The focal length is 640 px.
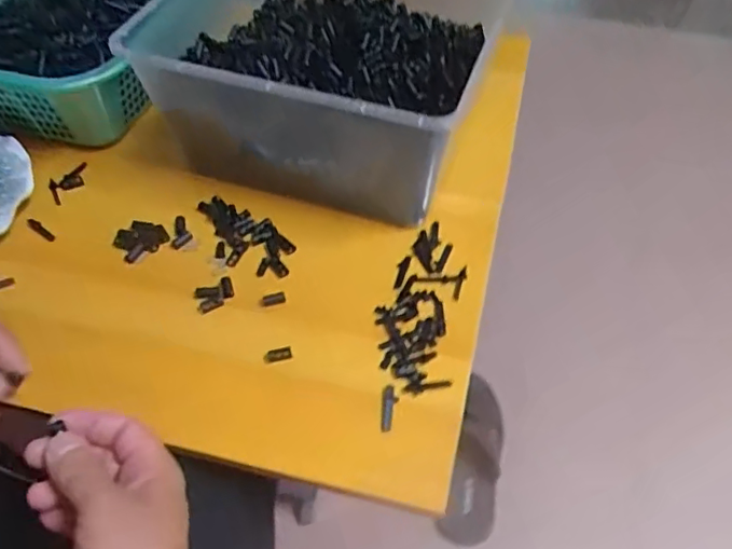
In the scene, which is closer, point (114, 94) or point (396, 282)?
point (396, 282)

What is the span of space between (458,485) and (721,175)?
1.397 metres

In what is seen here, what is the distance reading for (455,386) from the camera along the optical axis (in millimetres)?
485

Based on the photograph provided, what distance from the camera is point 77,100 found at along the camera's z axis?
2.124ft

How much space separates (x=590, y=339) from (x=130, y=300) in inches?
66.37

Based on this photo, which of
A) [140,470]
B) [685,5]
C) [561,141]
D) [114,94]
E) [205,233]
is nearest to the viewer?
[140,470]

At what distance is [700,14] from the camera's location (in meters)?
1.741

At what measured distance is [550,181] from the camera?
2043 millimetres

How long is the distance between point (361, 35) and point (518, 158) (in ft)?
4.991

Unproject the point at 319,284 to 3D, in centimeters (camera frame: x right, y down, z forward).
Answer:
(-4.0, 0.8, 54.7)

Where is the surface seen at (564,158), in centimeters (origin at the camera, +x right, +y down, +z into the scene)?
(63.2, -37.1, 202.5)

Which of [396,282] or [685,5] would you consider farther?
[685,5]

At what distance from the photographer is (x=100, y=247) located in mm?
570

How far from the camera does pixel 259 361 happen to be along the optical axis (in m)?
0.501

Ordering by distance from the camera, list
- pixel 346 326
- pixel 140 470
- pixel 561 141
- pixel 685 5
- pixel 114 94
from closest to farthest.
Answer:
1. pixel 140 470
2. pixel 346 326
3. pixel 114 94
4. pixel 685 5
5. pixel 561 141

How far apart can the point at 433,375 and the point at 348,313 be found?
9.0 cm

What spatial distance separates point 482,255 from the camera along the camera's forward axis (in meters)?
0.566

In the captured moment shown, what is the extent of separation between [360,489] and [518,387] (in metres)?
1.659

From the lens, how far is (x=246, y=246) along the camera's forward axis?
57.5 cm

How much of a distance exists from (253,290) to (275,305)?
23mm

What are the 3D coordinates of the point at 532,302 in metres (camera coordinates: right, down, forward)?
(0.545, 0.092, 2.087)

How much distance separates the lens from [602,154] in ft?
6.445

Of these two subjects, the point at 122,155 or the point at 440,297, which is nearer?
the point at 440,297
